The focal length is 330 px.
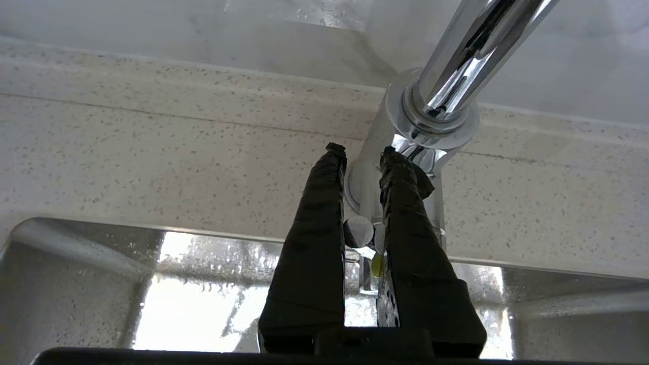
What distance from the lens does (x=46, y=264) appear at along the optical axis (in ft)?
0.80

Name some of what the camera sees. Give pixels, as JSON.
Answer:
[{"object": "faucet handle", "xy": [359, 231]}]

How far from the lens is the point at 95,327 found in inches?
12.20

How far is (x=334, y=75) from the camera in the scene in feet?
0.71

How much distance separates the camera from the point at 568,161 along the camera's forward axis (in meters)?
0.25

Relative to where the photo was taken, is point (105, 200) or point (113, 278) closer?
point (105, 200)

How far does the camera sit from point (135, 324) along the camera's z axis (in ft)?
1.20

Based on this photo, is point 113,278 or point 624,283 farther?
point 113,278

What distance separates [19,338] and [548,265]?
1.239 ft

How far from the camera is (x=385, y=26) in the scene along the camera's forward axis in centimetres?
18.0

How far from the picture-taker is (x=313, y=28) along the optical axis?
18.4 centimetres

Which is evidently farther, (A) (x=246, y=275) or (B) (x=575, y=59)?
(A) (x=246, y=275)

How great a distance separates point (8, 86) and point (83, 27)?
8.8cm

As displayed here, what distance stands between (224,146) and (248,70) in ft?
0.19

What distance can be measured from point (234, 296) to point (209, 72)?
27.4 cm

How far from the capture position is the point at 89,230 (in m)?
0.24

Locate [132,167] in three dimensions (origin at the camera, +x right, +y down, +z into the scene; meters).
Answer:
(-0.137, -0.016, 0.229)

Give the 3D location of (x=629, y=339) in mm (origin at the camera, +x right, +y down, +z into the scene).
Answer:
(275, 136, 303)
